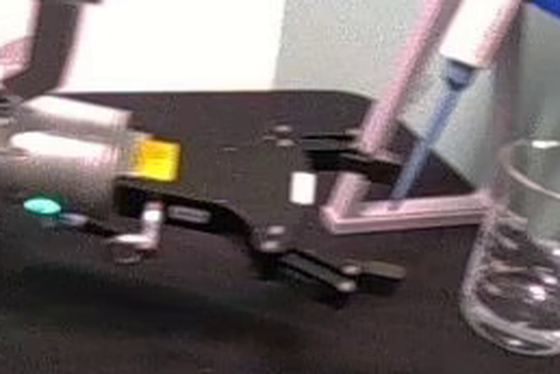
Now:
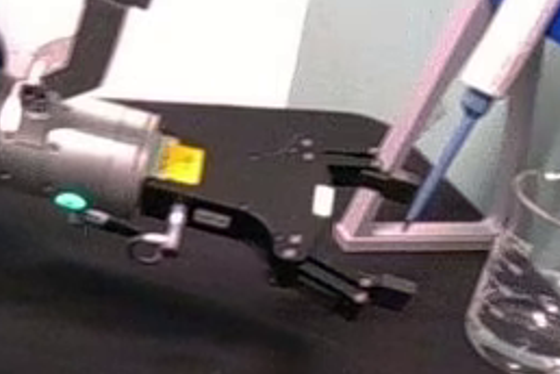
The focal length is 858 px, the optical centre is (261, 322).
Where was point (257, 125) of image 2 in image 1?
[233, 112]
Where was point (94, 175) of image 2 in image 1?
[64, 177]
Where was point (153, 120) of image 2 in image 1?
[121, 117]
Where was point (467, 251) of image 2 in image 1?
[459, 225]
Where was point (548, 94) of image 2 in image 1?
[532, 60]
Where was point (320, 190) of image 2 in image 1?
[298, 177]
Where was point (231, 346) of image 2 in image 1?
[222, 341]
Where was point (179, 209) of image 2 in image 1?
[154, 207]
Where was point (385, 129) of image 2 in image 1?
[369, 104]
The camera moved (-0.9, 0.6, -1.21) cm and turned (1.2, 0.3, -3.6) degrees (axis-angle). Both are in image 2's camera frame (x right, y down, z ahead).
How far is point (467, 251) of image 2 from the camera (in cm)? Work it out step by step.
In image 1: (459, 225)
Lens distortion: small
With the camera's turn undone = (459, 225) rotated by (-1.2, -0.3, 3.6) degrees = (459, 256)
Disparity in x = 459 − 467 = -8 px, too small to triangulate
Estimated depth ≈ 71.3 cm
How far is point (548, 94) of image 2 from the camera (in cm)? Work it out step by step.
In image 1: (532, 60)
Lens distortion: small
With the camera's turn undone = (532, 60) rotated by (-1.2, -0.3, 3.6) degrees = (541, 97)
Disparity in x = 541 − 548 = -7 px, too small to triangulate
Estimated depth ≈ 69.9 cm
